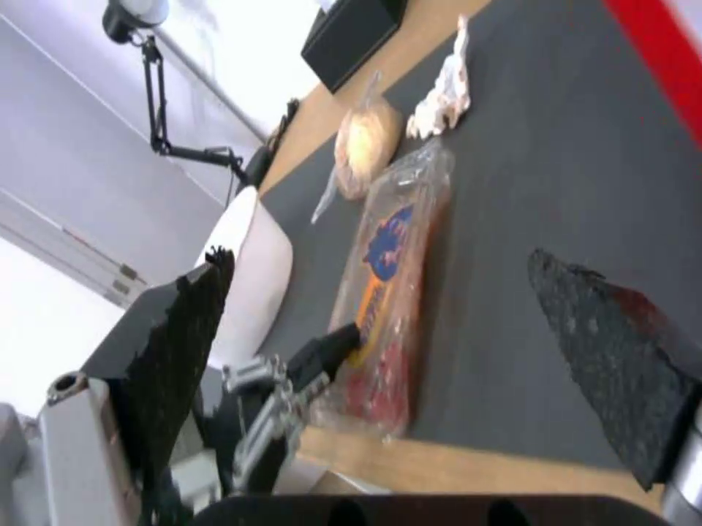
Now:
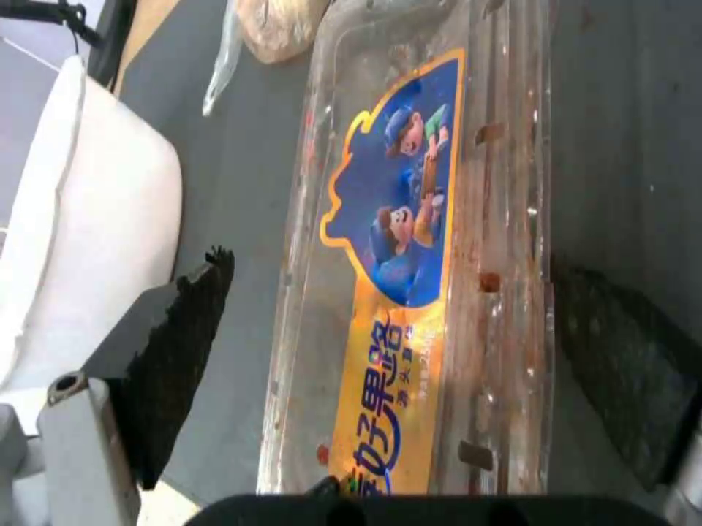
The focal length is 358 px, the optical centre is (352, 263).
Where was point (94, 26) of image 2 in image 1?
[244, 170]
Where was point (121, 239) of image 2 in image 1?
[261, 279]
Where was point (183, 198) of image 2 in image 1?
[292, 268]
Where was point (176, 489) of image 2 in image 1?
hidden
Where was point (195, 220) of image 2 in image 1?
[298, 279]
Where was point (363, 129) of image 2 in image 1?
[382, 225]
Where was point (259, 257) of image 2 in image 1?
[332, 293]
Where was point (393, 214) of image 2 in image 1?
[385, 254]
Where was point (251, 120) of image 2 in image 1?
[336, 227]
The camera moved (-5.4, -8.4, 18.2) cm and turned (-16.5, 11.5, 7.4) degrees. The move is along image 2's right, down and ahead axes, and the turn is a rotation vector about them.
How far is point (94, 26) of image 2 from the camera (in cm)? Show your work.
In image 1: (244, 170)
Lens distortion: small, but non-square pixels can throw off triangulation
Depth by eye ~ 69.3 cm
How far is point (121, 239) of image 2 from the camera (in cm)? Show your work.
In image 1: (261, 279)
Lens distortion: small
Corrected for the turn = (261, 279) rotated by (16.5, -11.5, -7.4) degrees = (172, 189)
Parallax in x = 172 - 121 = 51 px
Pixels from centre = 172 - 352 = -180 px
Depth = (focal length * move right - pixels from centre * move ahead) / parallax = (358 * (-5.4) - (-180) * 18.2) / 51 = (-1933.2 - (-3276)) / 51 = 1342.8 / 51 = 26.3 cm
